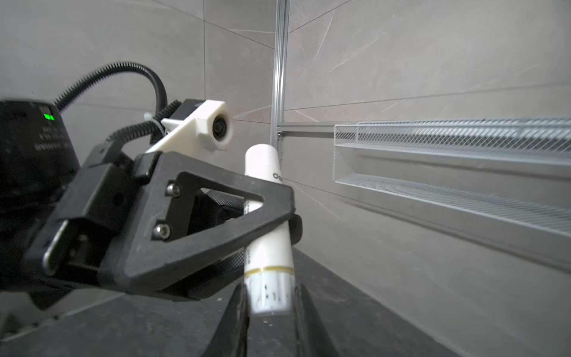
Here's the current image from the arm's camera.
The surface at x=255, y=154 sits 12.8 cm from the camera.
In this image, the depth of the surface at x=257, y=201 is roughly 10.6 cm.
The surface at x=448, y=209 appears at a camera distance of 42.1 cm.
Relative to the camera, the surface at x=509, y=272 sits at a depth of 36.1 cm.
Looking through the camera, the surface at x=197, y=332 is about 41.4 cm away.
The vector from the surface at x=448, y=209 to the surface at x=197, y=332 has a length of 57.8 cm.
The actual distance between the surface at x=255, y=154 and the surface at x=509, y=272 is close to 52.6 cm.
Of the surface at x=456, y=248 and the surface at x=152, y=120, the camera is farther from the surface at x=456, y=248.
